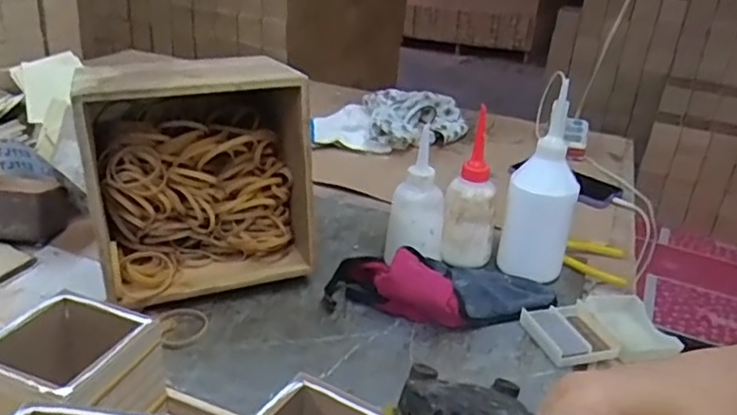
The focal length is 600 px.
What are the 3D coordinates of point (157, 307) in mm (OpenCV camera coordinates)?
(-197, 94, 566)

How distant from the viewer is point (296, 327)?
56.5 cm

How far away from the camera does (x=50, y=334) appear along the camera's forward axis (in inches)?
17.78

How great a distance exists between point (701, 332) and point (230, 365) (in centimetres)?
142.1

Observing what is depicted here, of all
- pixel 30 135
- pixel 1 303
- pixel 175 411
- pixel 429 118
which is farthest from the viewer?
pixel 429 118

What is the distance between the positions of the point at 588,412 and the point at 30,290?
0.576m

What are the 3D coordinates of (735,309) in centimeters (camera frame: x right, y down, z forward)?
(100.8, 28.0, 165.9)

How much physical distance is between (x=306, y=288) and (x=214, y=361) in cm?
13.4

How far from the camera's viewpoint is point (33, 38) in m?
1.227

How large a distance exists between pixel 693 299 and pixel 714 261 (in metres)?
0.255

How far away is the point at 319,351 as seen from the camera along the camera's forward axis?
1.772 feet

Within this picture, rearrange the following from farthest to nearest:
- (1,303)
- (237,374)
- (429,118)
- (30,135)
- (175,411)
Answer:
(429,118) → (30,135) → (1,303) → (237,374) → (175,411)

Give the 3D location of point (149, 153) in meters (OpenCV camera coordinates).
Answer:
(-0.207, -0.051, 0.570)

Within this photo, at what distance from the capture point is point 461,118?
108.6 centimetres

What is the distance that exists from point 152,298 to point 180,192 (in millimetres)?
104

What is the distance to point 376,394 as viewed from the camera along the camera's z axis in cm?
50.9

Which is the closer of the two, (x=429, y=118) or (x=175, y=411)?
(x=175, y=411)

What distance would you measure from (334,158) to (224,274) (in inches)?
17.42

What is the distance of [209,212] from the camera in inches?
23.52

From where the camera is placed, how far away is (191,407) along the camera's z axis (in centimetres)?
45.8

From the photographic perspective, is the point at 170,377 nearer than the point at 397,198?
Yes

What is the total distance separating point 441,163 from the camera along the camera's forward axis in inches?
40.60
